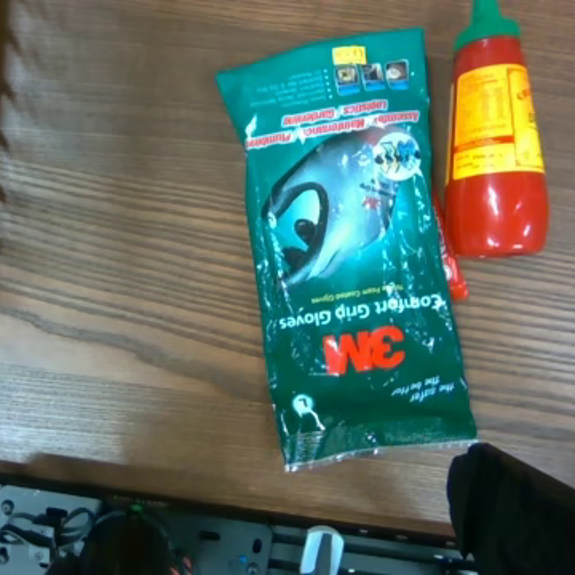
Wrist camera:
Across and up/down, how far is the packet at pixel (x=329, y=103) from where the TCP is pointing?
right: 0.075 meters, then up: 0.032 meters

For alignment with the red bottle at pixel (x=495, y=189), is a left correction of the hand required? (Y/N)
N

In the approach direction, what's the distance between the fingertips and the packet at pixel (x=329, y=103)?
0.288 meters

